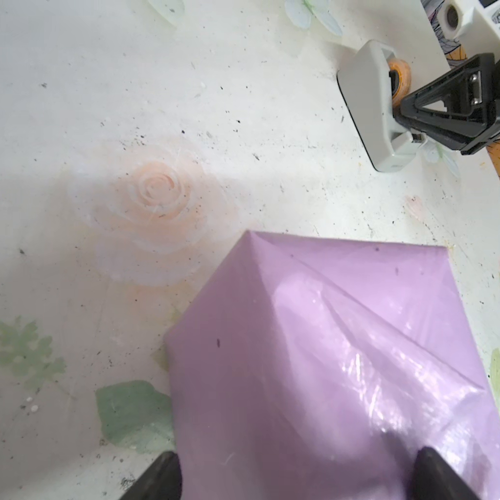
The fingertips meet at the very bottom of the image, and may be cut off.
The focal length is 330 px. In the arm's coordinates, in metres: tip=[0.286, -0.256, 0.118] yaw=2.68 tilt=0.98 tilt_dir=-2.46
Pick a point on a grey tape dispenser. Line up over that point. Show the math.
Grey tape dispenser: at (374, 102)
Where the gripper would land: (295, 473)
Offset right in the image ≈ 0.145 m
Offset up in the image ≈ 0.302 m
Image right, in the arm's axes = (cos(yaw), sin(yaw)) = (cos(2.68), sin(2.68)) = (-0.895, 0.445)
Image up, in the arm's axes = (-sin(yaw), cos(yaw)) = (-0.445, -0.895)
Move = offset right × image right + offset up × image up = 0.145 × (-0.895, 0.445) + 0.302 × (-0.445, -0.895) = (-0.264, -0.206) m
Goal = tip + move = (0.286, -0.256) + (-0.264, -0.206) = (0.022, -0.462) m
Length of the move = √((-0.264)² + (-0.206)²) = 0.335 m
Lined up already (within 0.02 m)? 0.335 ≥ 0.02, so no
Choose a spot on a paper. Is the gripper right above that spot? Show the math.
Paper: at (298, 330)
Where the gripper would land: (295, 473)
Offset right in the image ≈ -0.010 m
Offset up in the image ≈ 0.033 m
Image right, in the arm's axes = (cos(yaw), sin(yaw)) = (cos(2.68), sin(2.68)) = (-0.895, 0.445)
Image up, in the arm's axes = (-sin(yaw), cos(yaw)) = (-0.445, -0.895)
Move = offset right × image right + offset up × image up = -0.010 × (-0.895, 0.445) + 0.033 × (-0.445, -0.895) = (-0.006, -0.034) m
Goal = tip + move = (0.286, -0.256) + (-0.006, -0.034) = (0.280, -0.290) m
Length of the move = √((-0.006)² + (-0.034)²) = 0.035 m
Lined up (within 0.02 m)? 0.035 ≥ 0.02, so no
